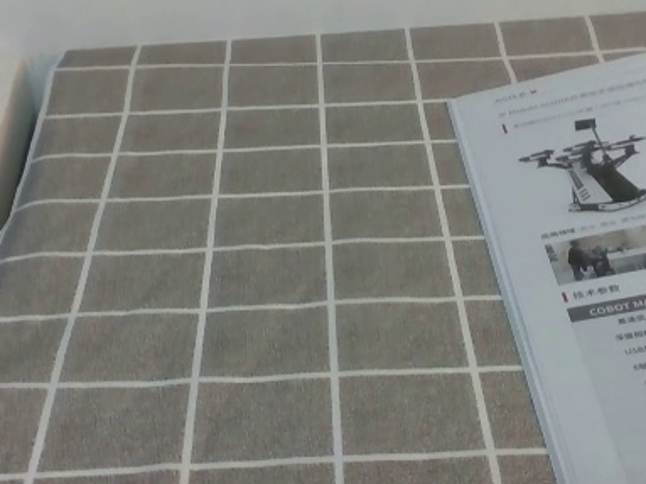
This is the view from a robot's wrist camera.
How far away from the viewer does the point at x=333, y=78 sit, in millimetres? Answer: I'd estimate 523 mm.
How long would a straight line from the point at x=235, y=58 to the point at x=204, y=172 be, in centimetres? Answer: 10.7 cm
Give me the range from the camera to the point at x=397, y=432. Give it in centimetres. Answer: Looks like 32.5 cm.
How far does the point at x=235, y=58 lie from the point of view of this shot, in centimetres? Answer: It's 54.7 cm away.
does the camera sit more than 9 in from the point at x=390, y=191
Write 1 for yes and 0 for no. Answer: 1
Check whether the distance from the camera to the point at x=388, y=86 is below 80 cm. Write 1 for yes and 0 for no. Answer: 1
